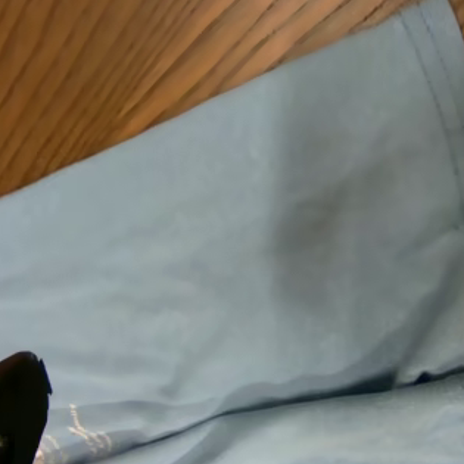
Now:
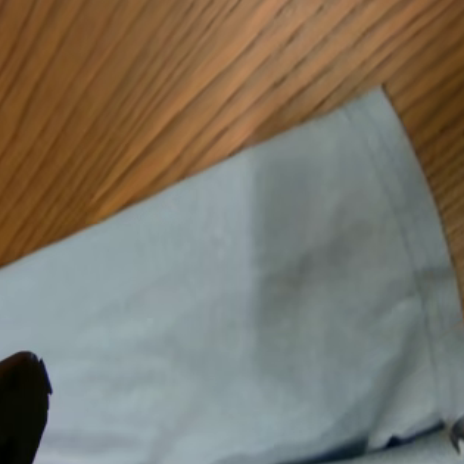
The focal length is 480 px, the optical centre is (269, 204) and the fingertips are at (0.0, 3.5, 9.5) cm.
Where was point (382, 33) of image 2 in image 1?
out of view
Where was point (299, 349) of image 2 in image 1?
[331, 279]
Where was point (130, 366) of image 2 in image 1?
[153, 289]
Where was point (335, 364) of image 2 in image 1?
[367, 296]
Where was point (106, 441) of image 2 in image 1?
[128, 362]
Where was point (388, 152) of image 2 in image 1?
[444, 68]
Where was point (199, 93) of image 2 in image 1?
out of view
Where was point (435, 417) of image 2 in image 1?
out of view
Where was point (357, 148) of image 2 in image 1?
[411, 63]
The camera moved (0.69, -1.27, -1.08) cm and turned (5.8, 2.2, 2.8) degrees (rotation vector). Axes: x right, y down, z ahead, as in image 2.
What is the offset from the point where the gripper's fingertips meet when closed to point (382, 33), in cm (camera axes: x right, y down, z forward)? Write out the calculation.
In image 1: out of view, so can't triangulate
Depth by eye ≈ 17.1 cm
Right of the camera = (x - centre x) · depth / focal length = (382 - 269) · 17.1 / 480 = 4.0 cm
Down from the camera = (y - centre y) · depth / focal length = (33 - 204) · 17.1 / 480 = -6.1 cm
From the fingertips = (right, down, depth) - fingertips = (4.0, -6.1, 17.1) - (0.0, 3.5, 9.5) = (4.0, -9.6, 7.6) cm
If I closed now, would that point be between the fingertips? no
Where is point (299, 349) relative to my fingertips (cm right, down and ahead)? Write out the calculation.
In image 1: (331, 279)
Lens distortion: small, but the shift is too small to rely on once the turn is undone
Depth by eye ≈ 21.9 cm
Right of the camera = (x - centre x) · depth / focal length = (299 - 269) · 21.9 / 480 = 1.4 cm
Down from the camera = (y - centre y) · depth / focal length = (349 - 204) · 21.9 / 480 = 6.6 cm
From the fingertips = (right, down, depth) - fingertips = (1.4, 6.6, 21.9) - (0.0, 3.5, 9.5) = (1.4, 3.1, 12.4) cm
If I closed now, would that point be between the fingertips? no
